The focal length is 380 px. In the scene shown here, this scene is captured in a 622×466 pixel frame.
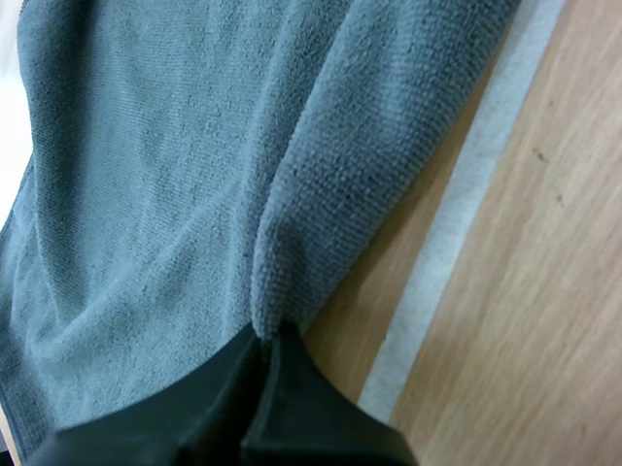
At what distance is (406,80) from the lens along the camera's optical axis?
0.11 metres

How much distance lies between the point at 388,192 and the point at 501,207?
33 millimetres

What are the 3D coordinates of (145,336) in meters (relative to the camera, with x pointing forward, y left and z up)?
(0.182, 0.083, -0.049)

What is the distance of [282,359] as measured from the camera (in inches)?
3.50

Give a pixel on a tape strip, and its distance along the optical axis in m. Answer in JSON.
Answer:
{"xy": [457, 223], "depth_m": 0.115}

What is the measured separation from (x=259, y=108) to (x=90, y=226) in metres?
0.15

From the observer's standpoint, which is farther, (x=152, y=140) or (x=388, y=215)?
(x=152, y=140)

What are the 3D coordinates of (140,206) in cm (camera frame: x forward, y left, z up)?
(20.1, 9.4, 1.6)

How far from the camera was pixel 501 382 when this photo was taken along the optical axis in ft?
0.34

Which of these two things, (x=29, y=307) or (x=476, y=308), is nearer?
(x=476, y=308)

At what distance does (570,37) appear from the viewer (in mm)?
102

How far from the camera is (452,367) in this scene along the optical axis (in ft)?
0.36

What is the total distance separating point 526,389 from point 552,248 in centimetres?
3.8

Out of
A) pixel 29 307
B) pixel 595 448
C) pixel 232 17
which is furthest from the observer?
pixel 29 307

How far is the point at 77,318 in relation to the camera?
22.1 centimetres

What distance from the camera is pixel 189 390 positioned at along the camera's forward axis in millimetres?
71

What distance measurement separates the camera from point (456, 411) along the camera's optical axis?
4.25 inches
